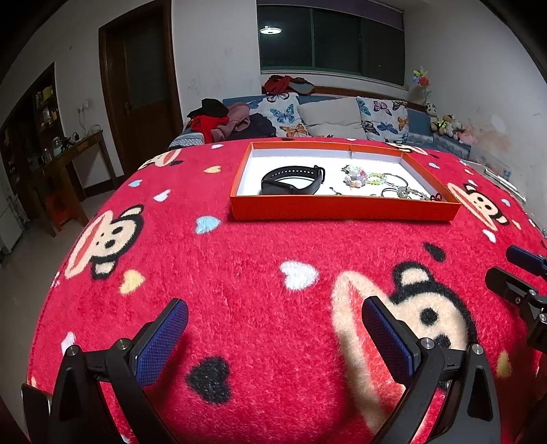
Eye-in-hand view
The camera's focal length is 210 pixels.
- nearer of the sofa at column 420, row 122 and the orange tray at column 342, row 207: The orange tray
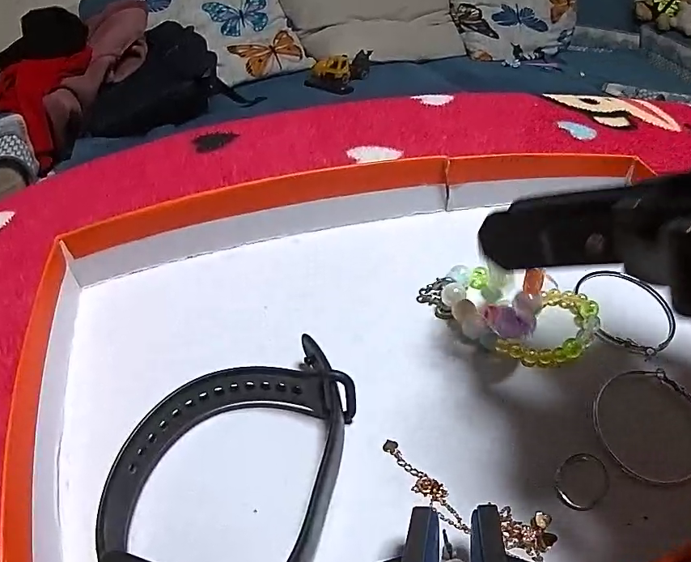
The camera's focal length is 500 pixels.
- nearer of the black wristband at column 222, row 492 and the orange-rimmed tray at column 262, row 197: The black wristband
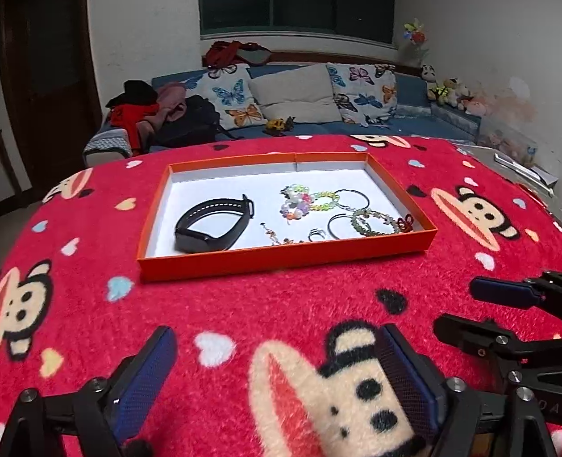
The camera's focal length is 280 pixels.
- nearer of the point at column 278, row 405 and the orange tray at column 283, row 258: The point at column 278, row 405
